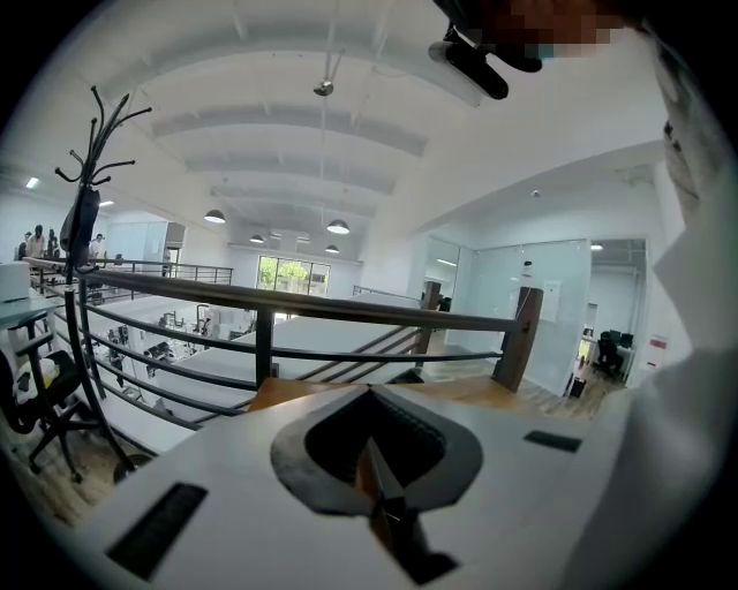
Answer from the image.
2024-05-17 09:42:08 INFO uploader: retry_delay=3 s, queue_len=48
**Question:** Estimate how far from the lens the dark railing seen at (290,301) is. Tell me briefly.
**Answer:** 1.9 ft from the camera.

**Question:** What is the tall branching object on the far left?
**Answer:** It is a black coat rack.

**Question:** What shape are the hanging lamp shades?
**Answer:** Domed

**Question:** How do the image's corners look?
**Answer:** The corners are black because of the round fisheye view.

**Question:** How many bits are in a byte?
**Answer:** Eight bits

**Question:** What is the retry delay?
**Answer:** 3 s

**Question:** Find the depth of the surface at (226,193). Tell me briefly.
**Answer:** 13.0 ft or so.

